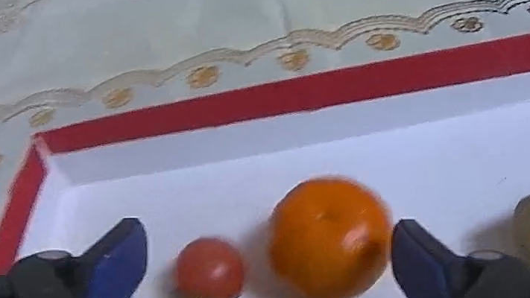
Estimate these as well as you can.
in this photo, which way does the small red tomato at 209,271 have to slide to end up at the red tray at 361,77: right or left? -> right
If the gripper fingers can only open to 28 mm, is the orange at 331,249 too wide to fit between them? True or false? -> true
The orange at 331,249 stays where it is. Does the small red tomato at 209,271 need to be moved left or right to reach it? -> right
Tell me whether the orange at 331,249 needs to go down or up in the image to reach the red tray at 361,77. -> up
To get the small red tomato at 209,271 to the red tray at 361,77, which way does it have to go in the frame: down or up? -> up
